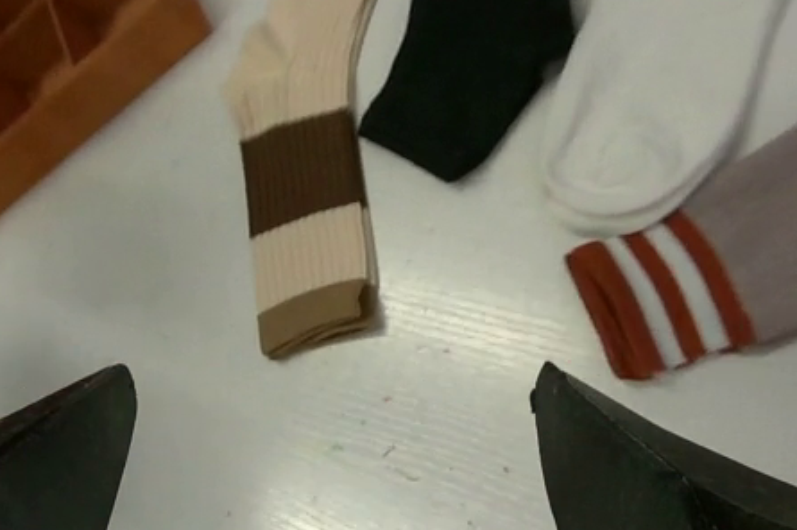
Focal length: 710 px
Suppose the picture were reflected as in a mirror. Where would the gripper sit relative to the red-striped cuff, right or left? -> Right
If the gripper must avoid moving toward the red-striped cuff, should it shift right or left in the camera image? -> Left
